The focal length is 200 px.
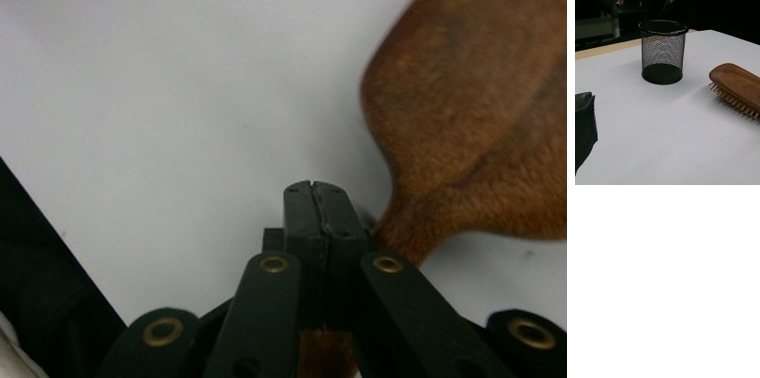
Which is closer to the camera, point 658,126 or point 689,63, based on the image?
point 658,126

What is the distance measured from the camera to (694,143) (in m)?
0.27

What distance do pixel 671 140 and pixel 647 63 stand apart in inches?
6.43

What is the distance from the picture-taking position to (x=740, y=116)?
0.32m

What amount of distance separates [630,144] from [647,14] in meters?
2.25

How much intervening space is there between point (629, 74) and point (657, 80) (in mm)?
66

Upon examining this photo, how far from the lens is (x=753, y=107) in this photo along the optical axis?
0.30 meters

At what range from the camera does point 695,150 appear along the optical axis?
25.6cm

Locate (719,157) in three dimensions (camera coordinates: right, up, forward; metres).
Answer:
(0.065, -0.081, 0.248)

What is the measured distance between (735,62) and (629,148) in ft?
1.18

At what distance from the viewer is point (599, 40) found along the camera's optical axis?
221.3cm

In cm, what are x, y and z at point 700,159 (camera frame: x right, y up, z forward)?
(4.0, -8.2, 24.4)

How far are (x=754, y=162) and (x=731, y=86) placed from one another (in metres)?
0.12

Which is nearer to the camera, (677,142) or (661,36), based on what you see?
(677,142)

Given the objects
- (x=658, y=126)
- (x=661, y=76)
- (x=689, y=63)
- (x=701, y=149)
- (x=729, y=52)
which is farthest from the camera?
(x=729, y=52)

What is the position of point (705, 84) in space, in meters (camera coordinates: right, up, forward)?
(0.077, 0.017, 0.400)

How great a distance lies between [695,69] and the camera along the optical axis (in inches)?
17.80

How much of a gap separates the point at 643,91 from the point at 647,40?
90mm

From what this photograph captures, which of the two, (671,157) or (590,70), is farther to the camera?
(590,70)

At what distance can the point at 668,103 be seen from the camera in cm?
34.0

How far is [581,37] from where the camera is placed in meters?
1.76

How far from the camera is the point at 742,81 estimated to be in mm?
319

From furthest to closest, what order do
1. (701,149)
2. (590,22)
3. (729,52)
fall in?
(590,22)
(729,52)
(701,149)
